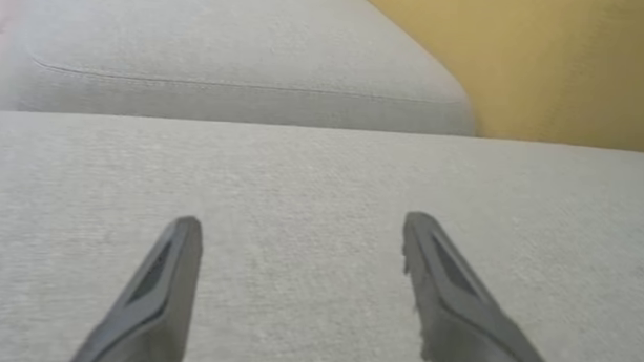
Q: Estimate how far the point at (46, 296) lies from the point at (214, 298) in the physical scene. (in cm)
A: Around 6.6 centimeters, point to point.
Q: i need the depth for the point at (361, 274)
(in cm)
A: About 24.6 centimeters from the camera.
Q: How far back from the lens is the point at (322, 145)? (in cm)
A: It's about 36.4 centimeters away.
